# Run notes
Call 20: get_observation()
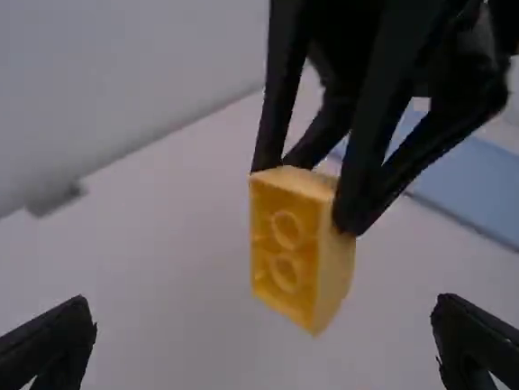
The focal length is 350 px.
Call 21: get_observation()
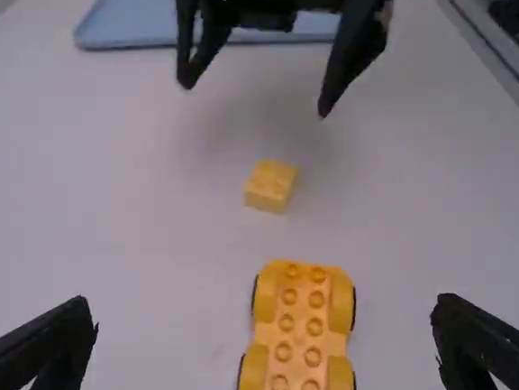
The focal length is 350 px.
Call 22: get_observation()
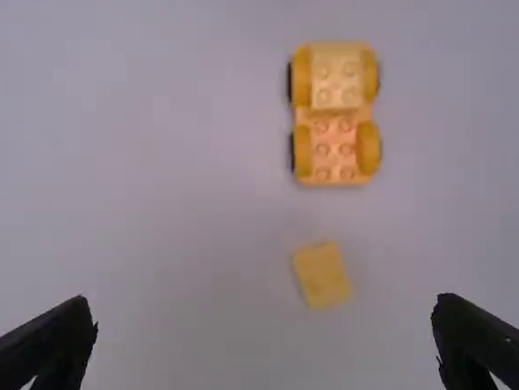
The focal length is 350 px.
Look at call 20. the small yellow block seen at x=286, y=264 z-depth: 11.3 cm
